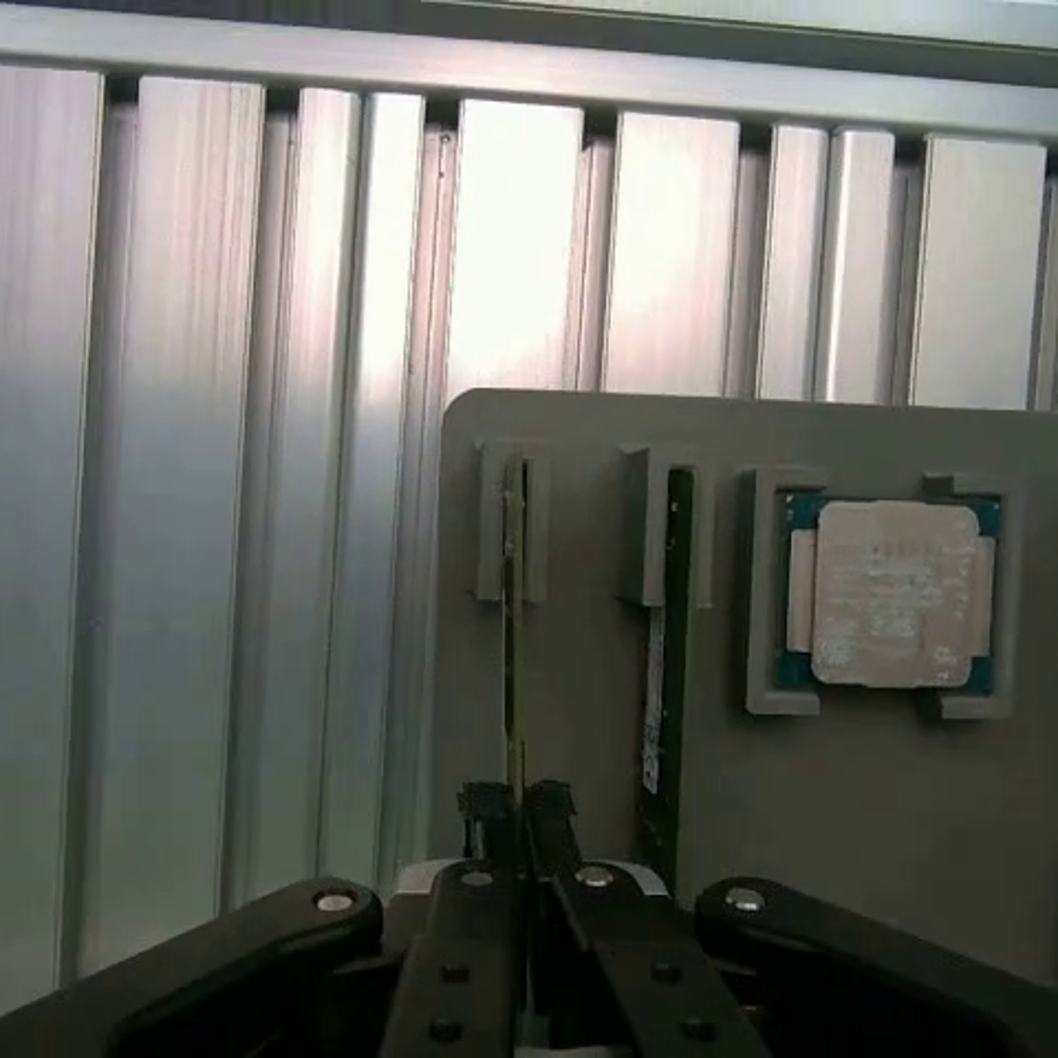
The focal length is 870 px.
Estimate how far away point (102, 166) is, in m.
0.217
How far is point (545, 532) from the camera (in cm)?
19.7
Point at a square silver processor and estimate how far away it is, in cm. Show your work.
Position in the image: (902, 585)
Edge pixels: (886, 687), (894, 502)
Span in the image = √((894 − 886)² + (687 − 502)²) = 185 px
Real span ≈ 4.3 cm
Distance = focal length × real span ÷ span in the image = 870 × 4.3 ÷ 185 = 20.2 cm
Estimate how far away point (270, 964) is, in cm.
8.9
